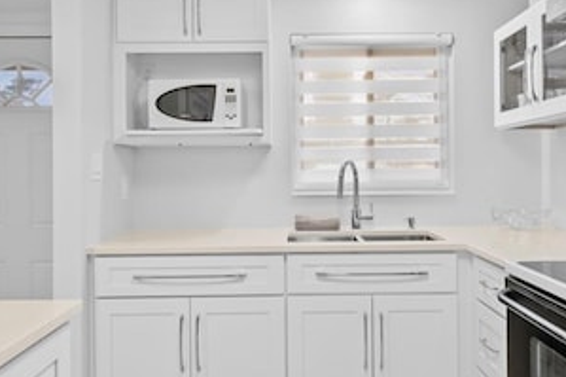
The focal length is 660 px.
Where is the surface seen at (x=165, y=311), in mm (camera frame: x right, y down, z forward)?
(-518, 544, 2967)

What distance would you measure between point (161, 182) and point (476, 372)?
6.32ft

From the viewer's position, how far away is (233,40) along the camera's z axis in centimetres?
335

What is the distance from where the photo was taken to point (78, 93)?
2.88 meters

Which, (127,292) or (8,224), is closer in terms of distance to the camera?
(127,292)

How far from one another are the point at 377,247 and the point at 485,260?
1.65 ft

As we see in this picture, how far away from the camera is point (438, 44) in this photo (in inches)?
146

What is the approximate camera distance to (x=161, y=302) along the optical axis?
2968 mm

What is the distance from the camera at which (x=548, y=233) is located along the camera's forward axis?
327cm

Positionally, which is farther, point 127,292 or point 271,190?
point 271,190

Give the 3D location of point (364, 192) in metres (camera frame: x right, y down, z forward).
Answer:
(0.46, 0.02, 3.73)

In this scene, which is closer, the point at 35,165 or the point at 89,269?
the point at 89,269

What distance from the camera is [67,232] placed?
9.51 feet

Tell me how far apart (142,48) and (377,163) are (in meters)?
1.43

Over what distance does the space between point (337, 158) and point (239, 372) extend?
1369mm

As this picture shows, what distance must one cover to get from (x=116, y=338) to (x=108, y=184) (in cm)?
76

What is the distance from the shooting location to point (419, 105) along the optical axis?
3766mm

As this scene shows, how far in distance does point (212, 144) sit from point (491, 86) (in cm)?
161

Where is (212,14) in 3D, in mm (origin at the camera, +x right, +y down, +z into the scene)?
(-351, -879, 3342)

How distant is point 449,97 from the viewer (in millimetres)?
3730

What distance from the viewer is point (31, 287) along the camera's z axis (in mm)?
4210
